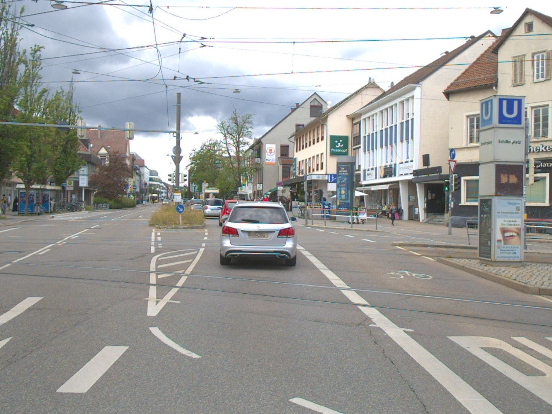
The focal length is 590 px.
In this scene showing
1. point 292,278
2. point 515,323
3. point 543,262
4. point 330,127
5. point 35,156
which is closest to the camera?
point 515,323

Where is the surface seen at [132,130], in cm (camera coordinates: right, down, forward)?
(-904, -460, 3712)

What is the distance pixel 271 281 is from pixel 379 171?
4344 cm

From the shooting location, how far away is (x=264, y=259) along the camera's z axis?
1287cm

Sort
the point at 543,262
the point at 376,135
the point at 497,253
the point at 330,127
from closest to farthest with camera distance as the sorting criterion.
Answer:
the point at 497,253 → the point at 543,262 → the point at 376,135 → the point at 330,127

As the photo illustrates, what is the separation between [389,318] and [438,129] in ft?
130

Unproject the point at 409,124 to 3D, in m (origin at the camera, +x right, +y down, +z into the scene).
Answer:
(10.54, -6.20, 46.85)

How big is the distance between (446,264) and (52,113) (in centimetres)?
4504

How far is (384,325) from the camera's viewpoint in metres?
7.73

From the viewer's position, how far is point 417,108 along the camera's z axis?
45.4 metres

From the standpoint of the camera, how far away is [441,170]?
45605 millimetres

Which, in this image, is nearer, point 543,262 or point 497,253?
point 497,253

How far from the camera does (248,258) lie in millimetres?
12940

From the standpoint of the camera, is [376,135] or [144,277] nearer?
[144,277]

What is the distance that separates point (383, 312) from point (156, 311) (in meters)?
3.26

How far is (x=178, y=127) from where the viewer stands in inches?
1475

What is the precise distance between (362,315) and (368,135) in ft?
164

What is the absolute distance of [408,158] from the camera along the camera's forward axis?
47.6 metres

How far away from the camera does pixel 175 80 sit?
20425 millimetres

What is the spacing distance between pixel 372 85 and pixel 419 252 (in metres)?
46.9

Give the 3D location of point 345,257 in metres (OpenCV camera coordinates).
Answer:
(1.94, 1.33, 16.58)

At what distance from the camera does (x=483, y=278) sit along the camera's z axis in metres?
12.6

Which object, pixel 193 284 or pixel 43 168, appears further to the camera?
pixel 43 168
